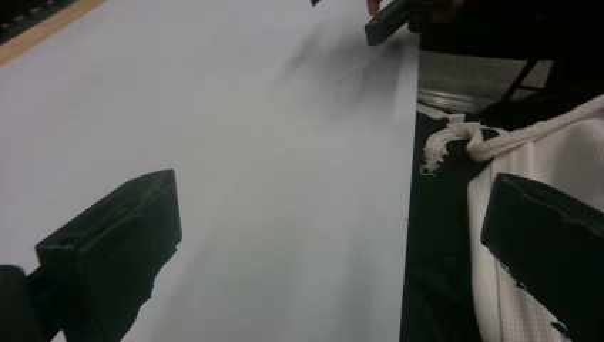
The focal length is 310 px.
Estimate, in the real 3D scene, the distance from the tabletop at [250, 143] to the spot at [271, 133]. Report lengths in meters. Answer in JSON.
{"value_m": 0.023}

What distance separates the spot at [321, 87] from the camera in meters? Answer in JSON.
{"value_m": 0.340}

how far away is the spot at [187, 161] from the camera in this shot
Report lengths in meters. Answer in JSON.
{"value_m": 0.273}

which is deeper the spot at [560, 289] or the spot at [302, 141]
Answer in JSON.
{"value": "spot at [302, 141]"}

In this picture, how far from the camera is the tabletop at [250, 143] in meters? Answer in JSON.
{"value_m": 0.286}

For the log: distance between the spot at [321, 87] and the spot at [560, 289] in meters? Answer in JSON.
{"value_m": 0.299}

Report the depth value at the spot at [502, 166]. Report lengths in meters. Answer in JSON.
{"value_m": 0.264}

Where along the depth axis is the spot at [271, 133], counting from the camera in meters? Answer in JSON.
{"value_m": 0.294}

